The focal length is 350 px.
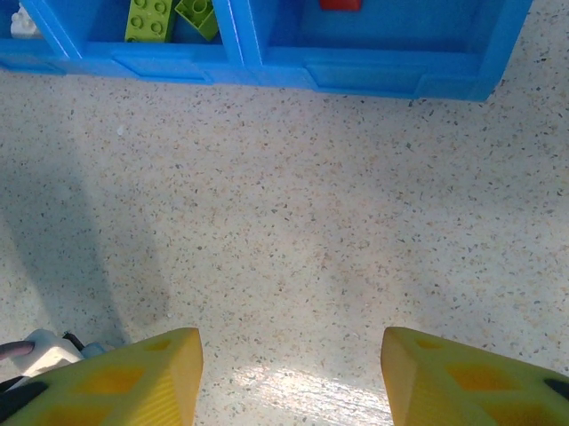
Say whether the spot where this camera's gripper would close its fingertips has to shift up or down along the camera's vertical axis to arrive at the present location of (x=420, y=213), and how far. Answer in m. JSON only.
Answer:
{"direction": "up", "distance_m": 0.037}

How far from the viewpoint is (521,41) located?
0.236m

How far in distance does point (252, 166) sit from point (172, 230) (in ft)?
0.291

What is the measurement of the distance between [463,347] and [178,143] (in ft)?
0.917

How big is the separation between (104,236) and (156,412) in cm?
29.0

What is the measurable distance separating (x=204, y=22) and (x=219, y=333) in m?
0.249

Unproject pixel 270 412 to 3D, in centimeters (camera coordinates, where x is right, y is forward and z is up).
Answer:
(-1.1, 26.1, -14.8)

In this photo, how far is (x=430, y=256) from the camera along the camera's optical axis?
9.46 inches

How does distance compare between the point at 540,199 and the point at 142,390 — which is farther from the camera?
the point at 540,199

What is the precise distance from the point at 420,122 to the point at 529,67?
78 mm

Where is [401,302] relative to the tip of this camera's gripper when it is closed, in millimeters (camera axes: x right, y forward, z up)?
(80, 150, -25)

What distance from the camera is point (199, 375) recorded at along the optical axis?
3.57 inches

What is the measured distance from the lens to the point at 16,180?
0.353m

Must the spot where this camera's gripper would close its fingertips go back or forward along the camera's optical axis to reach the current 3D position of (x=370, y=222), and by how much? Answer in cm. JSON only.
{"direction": "forward", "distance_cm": 16.1}

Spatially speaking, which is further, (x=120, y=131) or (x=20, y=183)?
(x=20, y=183)

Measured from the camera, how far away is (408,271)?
0.243 metres

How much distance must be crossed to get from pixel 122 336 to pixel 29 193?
0.177 m

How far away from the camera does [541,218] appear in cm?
22.4

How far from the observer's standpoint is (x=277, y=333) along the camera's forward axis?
26.5 centimetres

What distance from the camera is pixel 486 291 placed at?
0.229 metres

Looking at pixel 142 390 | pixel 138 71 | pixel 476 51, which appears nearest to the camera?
pixel 142 390

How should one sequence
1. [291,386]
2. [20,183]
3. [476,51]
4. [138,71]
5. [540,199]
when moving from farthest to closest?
[20,183], [138,71], [291,386], [540,199], [476,51]

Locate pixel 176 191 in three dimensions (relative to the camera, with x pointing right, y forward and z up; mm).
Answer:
(-94, 300, 22)

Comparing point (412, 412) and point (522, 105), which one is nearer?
point (412, 412)

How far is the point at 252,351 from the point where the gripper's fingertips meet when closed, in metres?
0.191

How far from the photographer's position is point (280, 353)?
26.3 centimetres

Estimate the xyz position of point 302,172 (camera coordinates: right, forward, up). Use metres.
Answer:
(0.013, 0.271, 0.034)
